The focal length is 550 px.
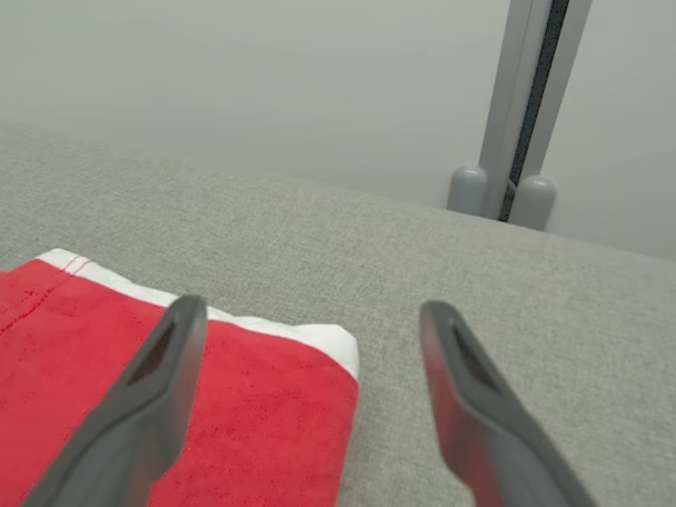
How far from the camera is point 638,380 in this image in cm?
22.9

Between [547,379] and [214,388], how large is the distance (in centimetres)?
13.9

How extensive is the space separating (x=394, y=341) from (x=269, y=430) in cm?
9.2

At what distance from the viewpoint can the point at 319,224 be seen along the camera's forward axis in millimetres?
324

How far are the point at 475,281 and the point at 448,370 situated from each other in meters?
0.200

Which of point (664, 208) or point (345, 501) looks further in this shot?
point (664, 208)

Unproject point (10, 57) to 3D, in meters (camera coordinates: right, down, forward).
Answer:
(-0.481, -0.289, 0.795)

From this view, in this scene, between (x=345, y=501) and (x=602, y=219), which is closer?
(x=345, y=501)

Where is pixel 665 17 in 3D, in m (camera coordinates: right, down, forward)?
(0.272, -0.196, 0.466)

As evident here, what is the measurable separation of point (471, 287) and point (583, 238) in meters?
0.393

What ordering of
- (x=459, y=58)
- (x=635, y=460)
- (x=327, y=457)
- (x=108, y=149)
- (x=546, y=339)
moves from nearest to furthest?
(x=327, y=457) < (x=635, y=460) < (x=546, y=339) < (x=108, y=149) < (x=459, y=58)

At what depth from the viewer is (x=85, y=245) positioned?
0.296m

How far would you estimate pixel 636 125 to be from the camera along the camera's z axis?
52.4 cm

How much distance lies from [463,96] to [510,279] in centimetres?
33.4

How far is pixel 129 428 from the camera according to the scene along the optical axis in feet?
0.243

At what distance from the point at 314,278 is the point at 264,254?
0.034 m

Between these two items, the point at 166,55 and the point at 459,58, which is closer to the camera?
the point at 459,58

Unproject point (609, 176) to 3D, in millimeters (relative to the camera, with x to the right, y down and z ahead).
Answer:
(273, -78, 561)

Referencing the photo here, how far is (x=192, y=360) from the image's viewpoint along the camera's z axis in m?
0.093

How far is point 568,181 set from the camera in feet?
1.913

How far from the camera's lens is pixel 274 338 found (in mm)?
185

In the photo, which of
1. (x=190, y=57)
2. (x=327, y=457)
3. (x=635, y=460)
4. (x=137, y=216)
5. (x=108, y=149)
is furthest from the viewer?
(x=190, y=57)

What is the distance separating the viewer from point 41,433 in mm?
154
